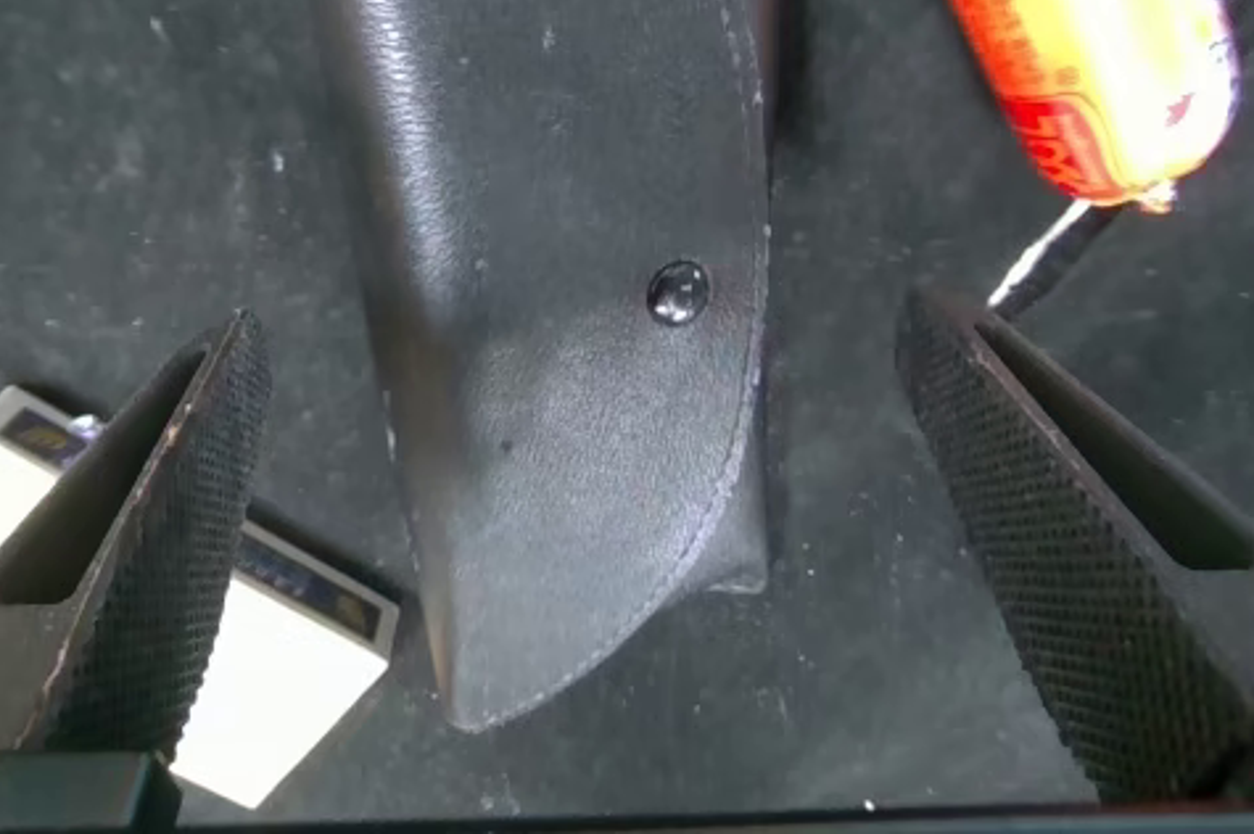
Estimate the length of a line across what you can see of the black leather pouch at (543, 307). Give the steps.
True size ≈ 5.9 cm
Opposite edges: (368, 307), (764, 307)
Size in pixels = 764 - 368 = 396 px
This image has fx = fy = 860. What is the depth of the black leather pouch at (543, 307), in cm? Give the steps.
Distance from the camera = focal length * true size / size in pixels = 860 * 5.9 / 396 = 12.8 cm
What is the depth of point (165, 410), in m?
0.10
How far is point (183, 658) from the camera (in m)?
0.09
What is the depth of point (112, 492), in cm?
8.6
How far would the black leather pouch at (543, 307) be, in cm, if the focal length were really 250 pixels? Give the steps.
Distance from the camera = focal length * true size / size in pixels = 250 * 5.9 / 396 = 3.7 cm
